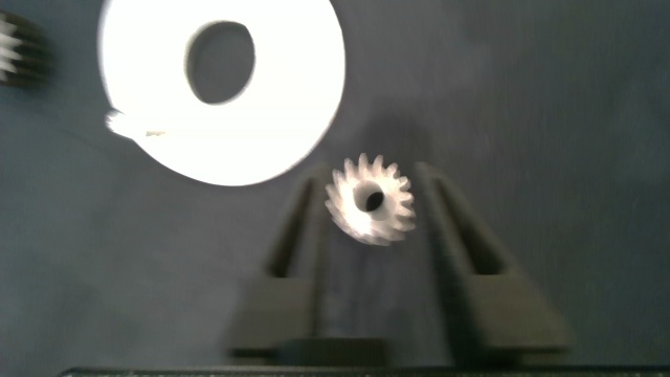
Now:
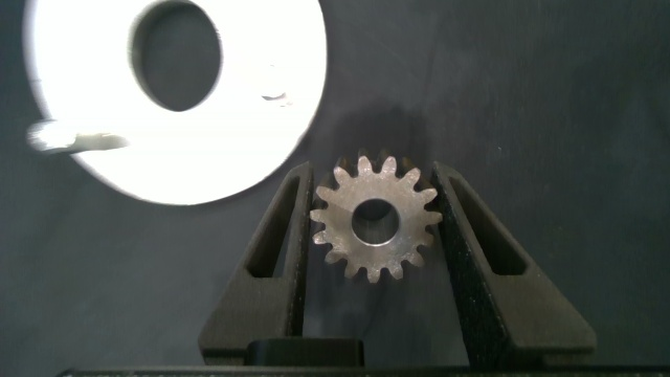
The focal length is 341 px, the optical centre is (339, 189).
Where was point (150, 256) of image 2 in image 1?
[191, 231]
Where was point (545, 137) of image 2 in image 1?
[532, 135]
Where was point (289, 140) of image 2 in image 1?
[311, 135]
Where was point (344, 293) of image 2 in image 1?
[355, 267]
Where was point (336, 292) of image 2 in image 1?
[348, 266]
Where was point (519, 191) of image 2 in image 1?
[509, 181]
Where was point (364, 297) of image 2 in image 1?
[372, 271]
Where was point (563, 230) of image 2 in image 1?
[547, 217]
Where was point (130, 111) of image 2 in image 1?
[179, 108]
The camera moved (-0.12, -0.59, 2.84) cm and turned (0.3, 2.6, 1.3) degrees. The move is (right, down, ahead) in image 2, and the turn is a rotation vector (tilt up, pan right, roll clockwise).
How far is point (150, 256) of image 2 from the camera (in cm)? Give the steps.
Same point in image 1: (191, 231)
Lens distortion: small
With the camera's turn undone = (191, 231) rotated by (-0.3, -2.6, -1.3) degrees = (173, 237)
Disparity in x = 173 - 150 = 23 px
Pixels from centre = 173 - 339 = -166 px
Depth = (focal length * move right - pixels from centre * move ahead) / disparity = (341 * (-0.12) - (-166) * 2.84) / 23 = (-40.92 - (-471.44)) / 23 = 430.52 / 23 = 18.7 cm
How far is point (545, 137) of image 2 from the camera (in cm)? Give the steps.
Same point in image 1: (532, 135)
Lens distortion: small
With the camera's turn undone = (532, 135) rotated by (-0.3, -2.6, -1.3) degrees = (511, 134)
Disparity in x = 511 - 545 = -34 px
Pixels from centre = 511 - 339 = 172 px
Depth = (focal length * move right - pixels from centre * move ahead) / disparity = (341 * (-0.12) - 172 * 2.84) / (-34) = (-40.92 - 488.48) / (-34) = -529.4 / (-34) = 15.6 cm
